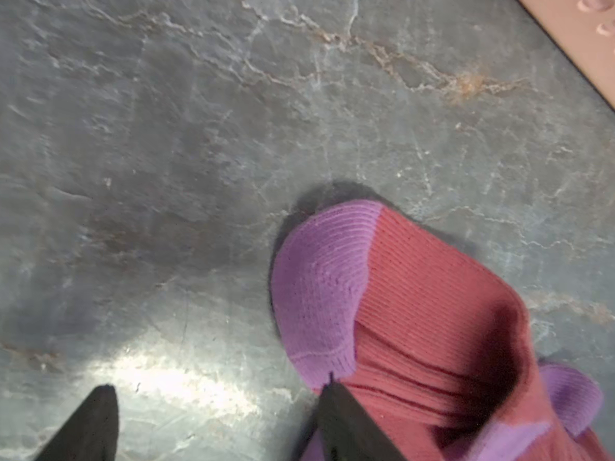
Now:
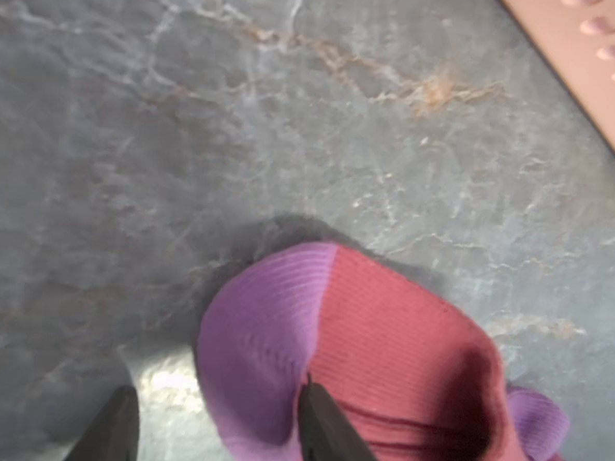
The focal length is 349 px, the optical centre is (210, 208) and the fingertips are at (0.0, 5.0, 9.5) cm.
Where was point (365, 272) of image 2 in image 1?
[405, 231]
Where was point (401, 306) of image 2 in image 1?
[437, 264]
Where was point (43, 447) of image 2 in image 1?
[156, 340]
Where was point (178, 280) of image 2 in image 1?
[257, 222]
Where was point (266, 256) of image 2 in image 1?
[324, 209]
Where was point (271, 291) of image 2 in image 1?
[329, 235]
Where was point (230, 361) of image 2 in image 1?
[294, 293]
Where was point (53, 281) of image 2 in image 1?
[172, 213]
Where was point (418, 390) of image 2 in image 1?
[452, 342]
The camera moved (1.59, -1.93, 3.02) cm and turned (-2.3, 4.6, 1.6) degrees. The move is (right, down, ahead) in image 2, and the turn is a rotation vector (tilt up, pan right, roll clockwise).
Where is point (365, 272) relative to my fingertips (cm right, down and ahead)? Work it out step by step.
Match in image 1: (405, 231)
Lens distortion: small
Without the rotation = (405, 231) rotated by (2.3, -4.6, -1.6) degrees = (370, 211)
Disparity in y = 211 − 272 = -61 px
Pixels from centre = 211 − 208 = 3 px
Depth = (focal length × move down − pixels from centre × move ahead) / disparity = (349 × (-1.93) − 3 × 3.02) / (-61) = (-673.57 − 9.06) / (-61) = -682.63 / (-61) = 11.2 cm
Right of the camera ≈ 4.9 cm
Down from the camera ≈ 1.9 cm
From the fingertips = (right, down, depth) − fingertips = (4.9, 1.9, 11.2) − (0.0, 5.0, 9.5) = (4.9, -3.1, 1.7) cm
Between the fingers? no
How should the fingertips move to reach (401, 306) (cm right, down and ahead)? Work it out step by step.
Match in image 1: (437, 264)
Lens distortion: small
Without the rotation = (437, 264) rotated by (2.3, -4.6, -1.6) degrees = (399, 242)
Disparity in y = 242 − 306 = -64 px
Pixels from centre = 242 − 208 = 34 px
Depth = (focal length × move down − pixels from centre × move ahead) / disparity = (349 × (-1.93) − 34 × 3.02) / (-64) = (-673.57 − 102.68) / (-64) = -776.25 / (-64) = 12.1 cm
Right of the camera ≈ 6.6 cm
Down from the camera ≈ 3.2 cm
From the fingertips = (right, down, depth) − fingertips = (6.6, 3.2, 12.1) − (0.0, 5.0, 9.5) = (6.6, -1.8, 2.6) cm
Between the fingers? no
